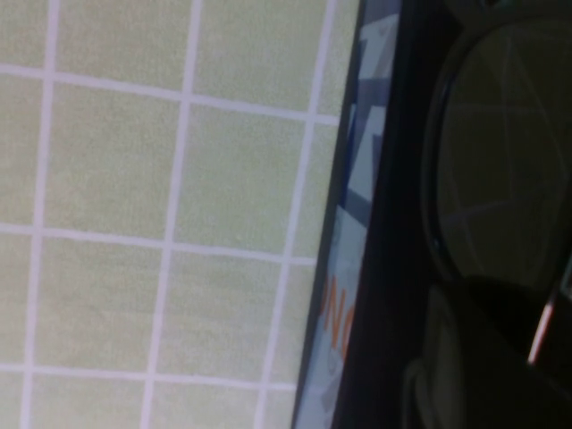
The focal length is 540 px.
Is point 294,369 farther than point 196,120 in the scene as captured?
Yes

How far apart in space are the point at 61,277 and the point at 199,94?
0.245 feet

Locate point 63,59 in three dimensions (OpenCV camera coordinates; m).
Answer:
(-0.066, -0.050, 0.163)

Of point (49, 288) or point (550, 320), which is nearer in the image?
point (550, 320)

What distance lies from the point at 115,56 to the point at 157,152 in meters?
0.03

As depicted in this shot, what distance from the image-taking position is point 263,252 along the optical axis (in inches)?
7.31

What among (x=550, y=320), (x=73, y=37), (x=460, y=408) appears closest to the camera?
(x=460, y=408)

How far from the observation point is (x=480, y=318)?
3.98 inches

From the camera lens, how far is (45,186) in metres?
0.17

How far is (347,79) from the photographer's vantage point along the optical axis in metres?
0.18

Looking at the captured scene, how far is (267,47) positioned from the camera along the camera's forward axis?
0.17 metres

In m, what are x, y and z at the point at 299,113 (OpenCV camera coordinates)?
(0.005, -0.037, 0.176)

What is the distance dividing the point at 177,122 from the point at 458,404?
0.12 metres

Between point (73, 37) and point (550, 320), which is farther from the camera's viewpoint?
point (73, 37)

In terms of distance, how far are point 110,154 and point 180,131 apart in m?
0.02

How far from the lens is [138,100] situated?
16.9 centimetres

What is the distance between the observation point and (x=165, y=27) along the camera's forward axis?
0.17 metres

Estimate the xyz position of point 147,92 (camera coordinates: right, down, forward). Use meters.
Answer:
(-0.042, -0.041, 0.169)

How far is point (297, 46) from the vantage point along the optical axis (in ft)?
0.56

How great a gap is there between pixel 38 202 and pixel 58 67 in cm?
4.2

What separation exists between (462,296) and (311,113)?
0.09 meters

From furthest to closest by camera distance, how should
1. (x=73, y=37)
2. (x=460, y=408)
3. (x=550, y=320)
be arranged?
(x=73, y=37) → (x=550, y=320) → (x=460, y=408)

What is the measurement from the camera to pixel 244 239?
0.603 feet
